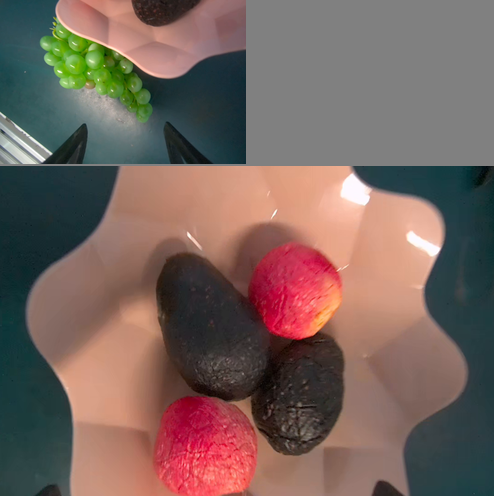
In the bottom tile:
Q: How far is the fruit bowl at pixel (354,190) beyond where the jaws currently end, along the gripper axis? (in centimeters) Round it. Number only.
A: 14
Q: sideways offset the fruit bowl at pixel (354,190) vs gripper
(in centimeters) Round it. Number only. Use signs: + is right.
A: 9
